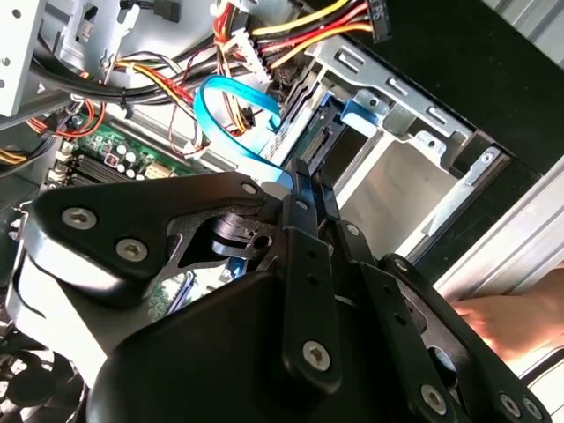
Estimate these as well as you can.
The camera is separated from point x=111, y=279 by 67 mm.
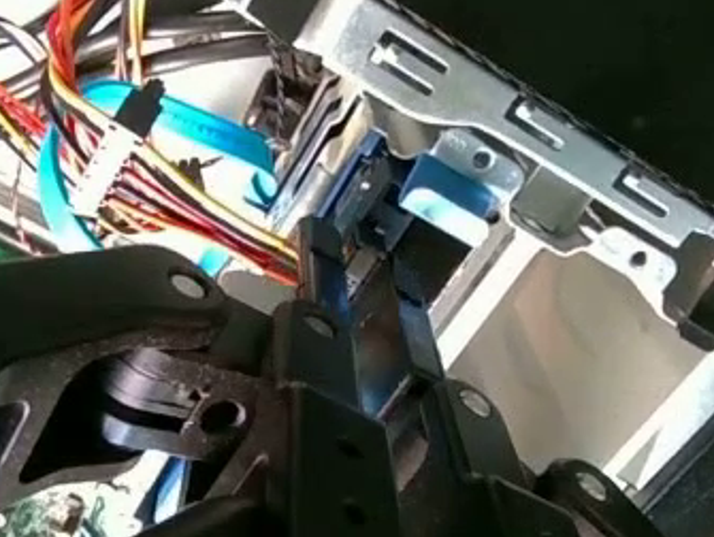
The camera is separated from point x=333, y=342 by 122 mm.
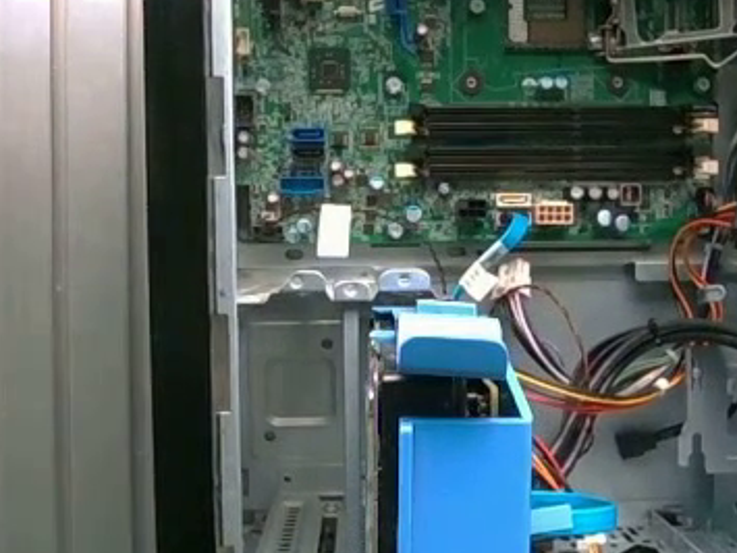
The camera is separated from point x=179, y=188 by 259 mm.
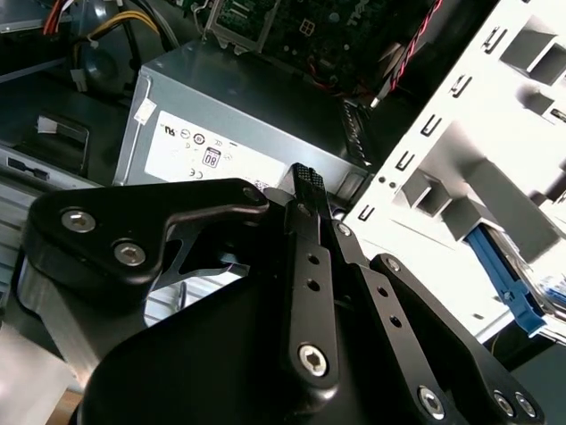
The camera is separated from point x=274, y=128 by 198 mm.
